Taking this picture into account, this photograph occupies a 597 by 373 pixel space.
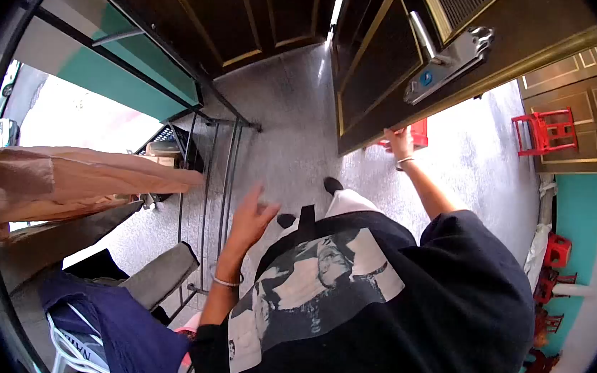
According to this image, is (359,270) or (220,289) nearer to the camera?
(359,270)

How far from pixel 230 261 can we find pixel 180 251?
548mm

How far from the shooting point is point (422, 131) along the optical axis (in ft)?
3.327

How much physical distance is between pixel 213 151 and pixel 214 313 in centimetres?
115.4

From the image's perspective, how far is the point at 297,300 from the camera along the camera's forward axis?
22.5 centimetres

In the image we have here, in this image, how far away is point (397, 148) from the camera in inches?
19.46

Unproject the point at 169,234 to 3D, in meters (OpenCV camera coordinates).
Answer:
(-0.945, 0.349, 1.384)

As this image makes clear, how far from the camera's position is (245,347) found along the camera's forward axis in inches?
8.19

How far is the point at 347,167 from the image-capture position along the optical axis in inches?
54.13

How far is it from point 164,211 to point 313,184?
1.084 meters

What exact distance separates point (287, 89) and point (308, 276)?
51.22 inches

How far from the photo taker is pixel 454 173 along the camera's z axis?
4.564 feet

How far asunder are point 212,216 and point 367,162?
1.070 metres

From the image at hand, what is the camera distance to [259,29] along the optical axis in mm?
1030

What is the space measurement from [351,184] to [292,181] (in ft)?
1.237

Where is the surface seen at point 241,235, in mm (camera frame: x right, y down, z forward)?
(-97, 83, 362)

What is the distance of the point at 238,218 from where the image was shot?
38.4cm

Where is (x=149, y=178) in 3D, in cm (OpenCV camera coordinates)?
(-38.3, -2.1, 46.9)

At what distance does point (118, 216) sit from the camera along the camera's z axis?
0.616 meters
